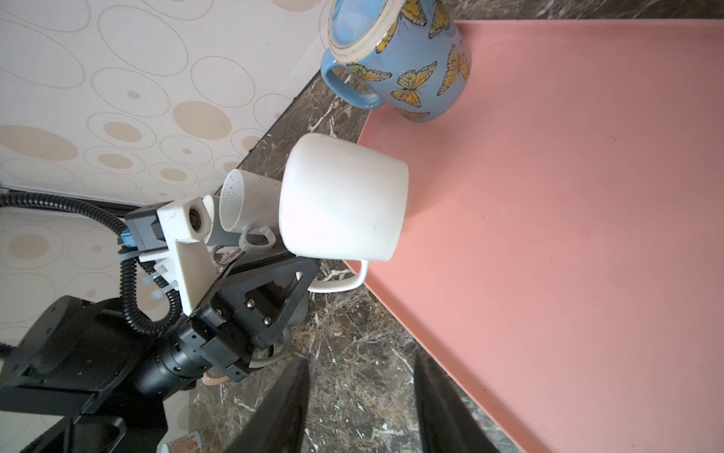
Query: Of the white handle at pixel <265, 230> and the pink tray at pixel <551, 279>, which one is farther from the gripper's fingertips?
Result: The white handle.
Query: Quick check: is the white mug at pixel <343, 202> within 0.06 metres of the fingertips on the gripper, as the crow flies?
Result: No.
